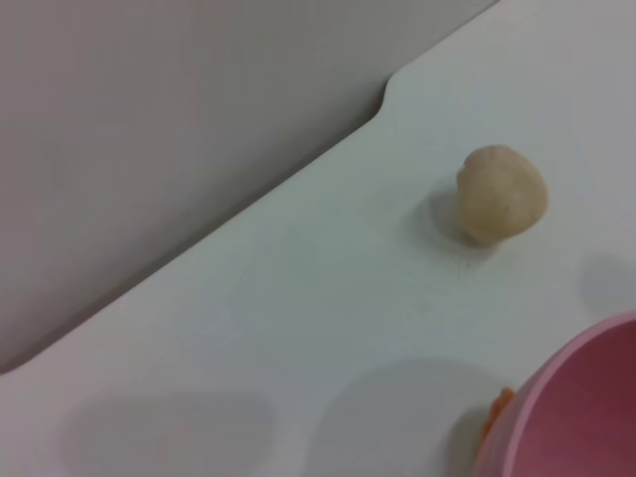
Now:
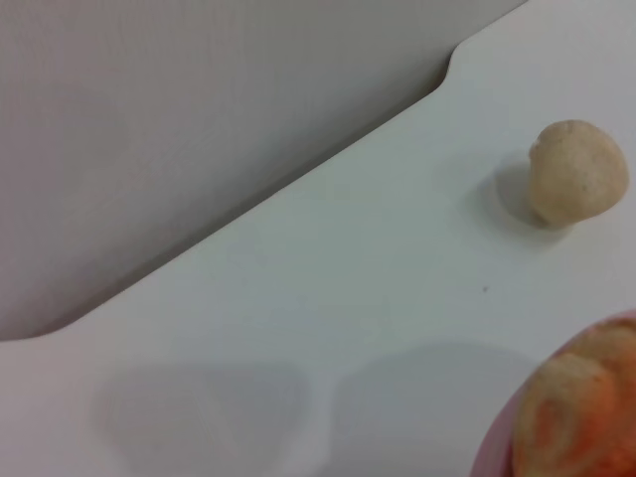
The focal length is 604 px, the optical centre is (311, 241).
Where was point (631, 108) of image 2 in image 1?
[553, 130]
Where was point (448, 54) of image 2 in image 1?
[383, 84]
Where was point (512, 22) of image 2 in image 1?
[441, 52]
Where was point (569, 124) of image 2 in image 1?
[491, 150]
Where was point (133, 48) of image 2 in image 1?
[73, 99]
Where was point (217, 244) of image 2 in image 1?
[166, 278]
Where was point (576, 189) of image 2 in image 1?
[499, 210]
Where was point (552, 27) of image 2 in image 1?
[478, 55]
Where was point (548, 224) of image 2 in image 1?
[478, 243]
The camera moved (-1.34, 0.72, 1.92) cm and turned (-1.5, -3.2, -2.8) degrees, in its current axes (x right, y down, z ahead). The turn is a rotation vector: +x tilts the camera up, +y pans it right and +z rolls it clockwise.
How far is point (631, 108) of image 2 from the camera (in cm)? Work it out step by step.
Same point in image 1: (553, 130)
Lens distortion: small
With the camera's turn undone = (553, 130) rotated by (1.5, 3.2, 2.8) degrees = (600, 124)
Parallax in x = 600 - 631 = -31 px
Pixels from centre = 600 - 311 = 289 px
Depth = (focal length · move right - pixels from centre · move ahead) / parallax = (604 · (-1.34) - 289 · 1.92) / (-31) = (-809.36 - 554.88) / (-31) = -1364.24 / (-31) = 44.0 cm
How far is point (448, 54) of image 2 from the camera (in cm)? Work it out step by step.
Same point in image 1: (383, 84)
Lens distortion: small
With the camera's turn undone = (383, 84) rotated by (1.5, 3.2, 2.8) degrees = (426, 70)
Parallax in x = 426 - 448 = -22 px
Pixels from centre = 426 - 311 = 115 px
Depth = (focal length · move right - pixels from centre · move ahead) / parallax = (604 · (-1.34) - 115 · 1.92) / (-22) = (-809.36 - 220.8) / (-22) = -1030.16 / (-22) = 46.8 cm
